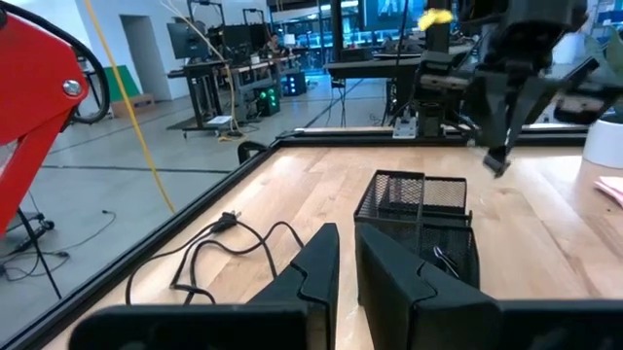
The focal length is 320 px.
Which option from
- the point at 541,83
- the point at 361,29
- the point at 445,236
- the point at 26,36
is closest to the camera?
the point at 26,36

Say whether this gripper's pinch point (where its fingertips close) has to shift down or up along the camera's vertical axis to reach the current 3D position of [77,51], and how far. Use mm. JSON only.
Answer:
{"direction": "up", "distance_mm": 79}

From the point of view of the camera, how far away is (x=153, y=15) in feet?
16.634

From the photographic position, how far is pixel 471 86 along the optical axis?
316mm

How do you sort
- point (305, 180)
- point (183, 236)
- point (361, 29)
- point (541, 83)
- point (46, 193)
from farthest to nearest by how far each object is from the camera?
point (46, 193), point (361, 29), point (305, 180), point (183, 236), point (541, 83)

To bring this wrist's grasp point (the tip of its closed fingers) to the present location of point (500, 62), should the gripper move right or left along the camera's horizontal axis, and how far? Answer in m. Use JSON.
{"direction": "right", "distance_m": 0.175}

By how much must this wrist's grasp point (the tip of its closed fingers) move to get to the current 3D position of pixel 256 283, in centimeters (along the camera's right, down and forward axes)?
(-7.4, 9.7, 23.9)

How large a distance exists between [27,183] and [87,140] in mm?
5525

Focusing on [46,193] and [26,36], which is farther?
[46,193]

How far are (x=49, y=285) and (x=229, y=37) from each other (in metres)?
3.155

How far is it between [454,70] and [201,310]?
1.198 ft

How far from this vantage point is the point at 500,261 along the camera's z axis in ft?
1.128

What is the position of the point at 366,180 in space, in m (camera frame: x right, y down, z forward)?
(0.094, 0.003, 0.571)

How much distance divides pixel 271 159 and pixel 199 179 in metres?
2.317

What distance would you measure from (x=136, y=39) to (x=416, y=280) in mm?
6349

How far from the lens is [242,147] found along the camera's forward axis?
0.755 metres

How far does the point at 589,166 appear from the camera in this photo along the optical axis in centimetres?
52.7

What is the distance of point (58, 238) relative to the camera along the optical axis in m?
2.086

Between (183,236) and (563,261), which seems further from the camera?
(183,236)

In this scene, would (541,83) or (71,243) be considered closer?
(541,83)

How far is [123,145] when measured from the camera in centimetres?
414.4

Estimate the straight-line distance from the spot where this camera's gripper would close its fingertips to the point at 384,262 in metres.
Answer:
0.035

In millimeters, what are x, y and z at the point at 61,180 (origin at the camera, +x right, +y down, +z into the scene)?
(-2539, 18, 3136)

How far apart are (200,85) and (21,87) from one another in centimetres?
424.5

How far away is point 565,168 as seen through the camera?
529 millimetres

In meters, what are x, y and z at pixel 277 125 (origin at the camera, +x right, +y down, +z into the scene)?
(-0.449, -0.653, 3.910)

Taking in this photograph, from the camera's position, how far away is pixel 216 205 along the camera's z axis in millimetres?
535
